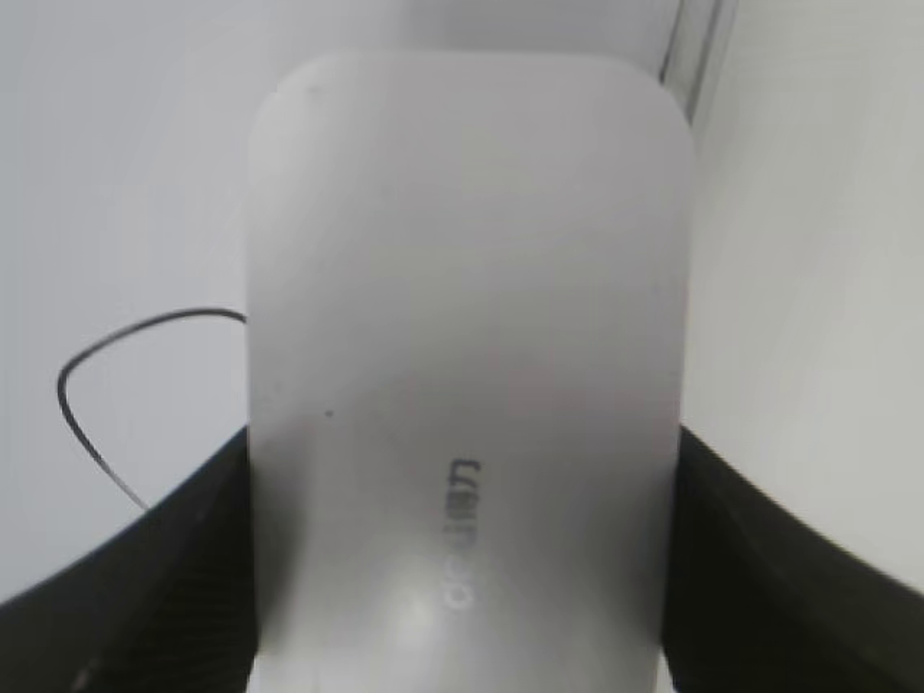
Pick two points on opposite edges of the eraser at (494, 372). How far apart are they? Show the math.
Physical size ~ 5.9 cm
Edges: (250, 372), (682, 372)
Apparent size = 682 - 250 = 432 px
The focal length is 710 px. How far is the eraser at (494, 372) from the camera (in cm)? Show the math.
Depth = focal length * physical size / apparent size = 710 * 5.9 / 432 = 9.7 cm
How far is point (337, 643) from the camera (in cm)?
10.1
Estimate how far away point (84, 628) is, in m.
0.064
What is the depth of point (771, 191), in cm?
24.5
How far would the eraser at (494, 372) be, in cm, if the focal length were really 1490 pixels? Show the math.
Depth = focal length * physical size / apparent size = 1490 * 5.9 / 432 = 20.3 cm
